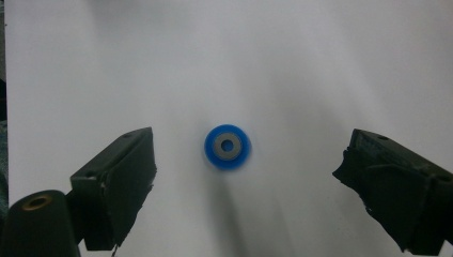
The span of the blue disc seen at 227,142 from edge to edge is 0.030 m.
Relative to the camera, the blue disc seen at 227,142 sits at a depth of 0.152 m.
